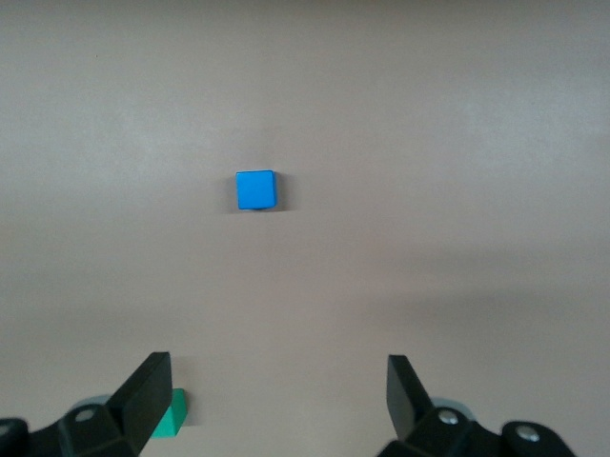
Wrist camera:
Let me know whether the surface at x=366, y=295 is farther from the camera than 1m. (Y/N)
N
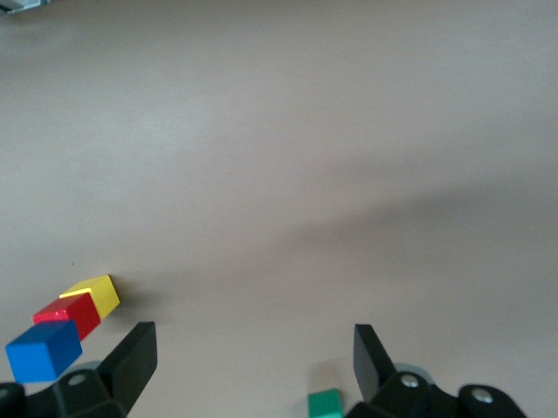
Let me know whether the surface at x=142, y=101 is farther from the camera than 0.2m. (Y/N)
Y
